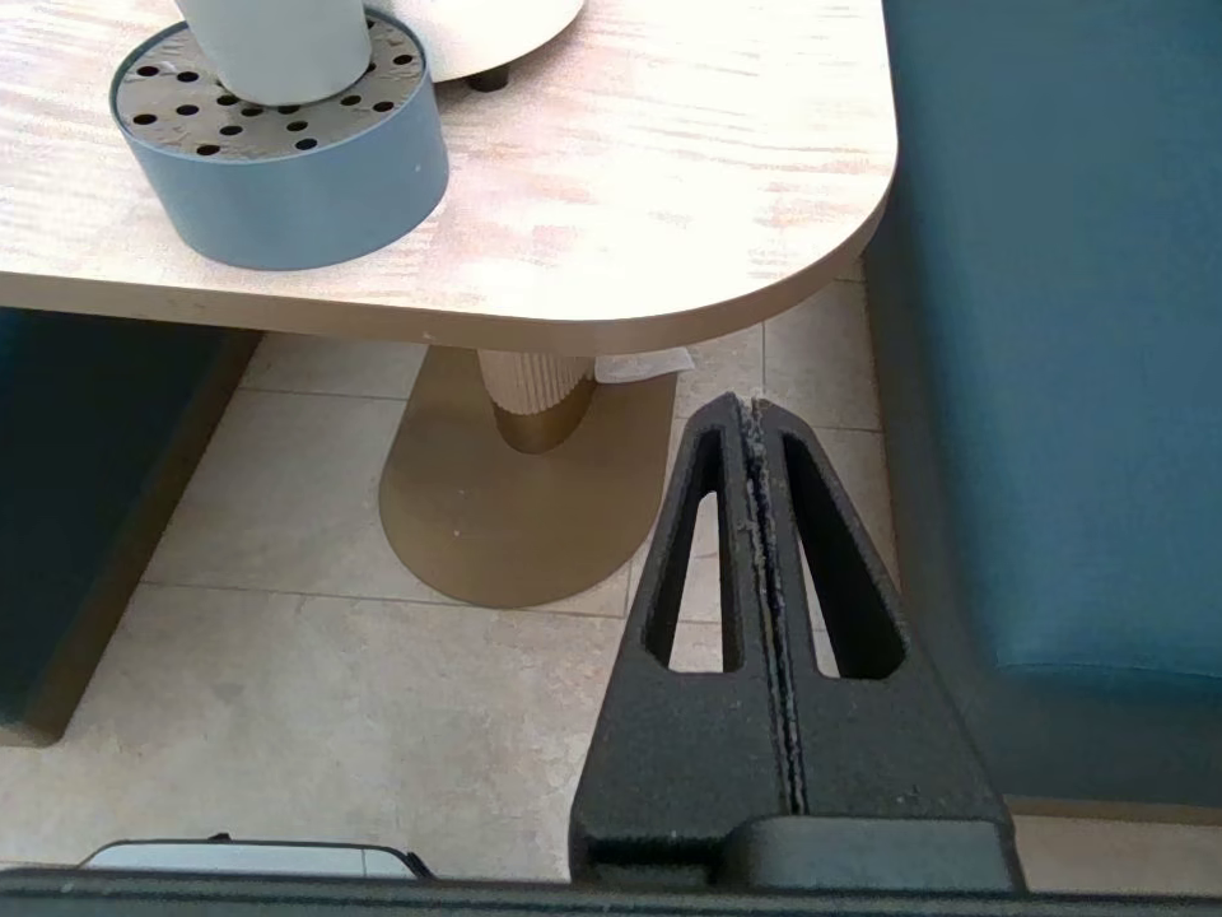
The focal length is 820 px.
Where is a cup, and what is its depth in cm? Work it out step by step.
Pixel: (278, 45)
Edge pixels: (205, 53), (372, 53)
Span in pixels = 372 - 205 = 167 px
True span: about 5.9 cm
Distance = focal length * true span / span in pixels = 820 * 5.9 / 167 = 29.0 cm
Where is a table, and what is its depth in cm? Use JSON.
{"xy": [640, 167], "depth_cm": 37.1}
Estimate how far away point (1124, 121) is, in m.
0.929
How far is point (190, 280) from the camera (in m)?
0.314
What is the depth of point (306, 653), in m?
0.978
